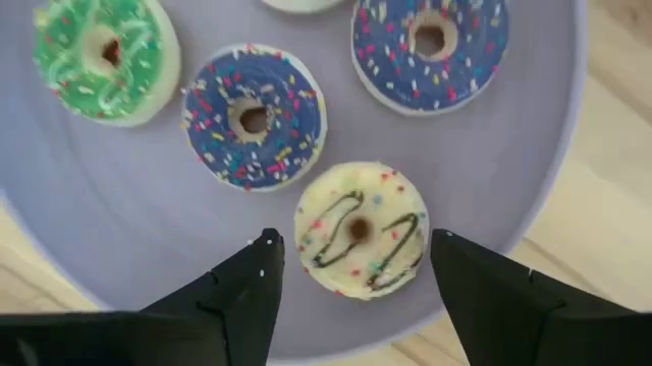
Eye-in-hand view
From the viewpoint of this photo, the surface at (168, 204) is 139 millimeters away.
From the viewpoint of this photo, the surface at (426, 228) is 112 millimeters away.
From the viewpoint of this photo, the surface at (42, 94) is 133 millimeters away.
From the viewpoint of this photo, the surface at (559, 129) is 105 millimeters away.
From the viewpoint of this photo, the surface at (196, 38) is 118 millimeters away.
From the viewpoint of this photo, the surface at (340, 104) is 122 millimeters away.
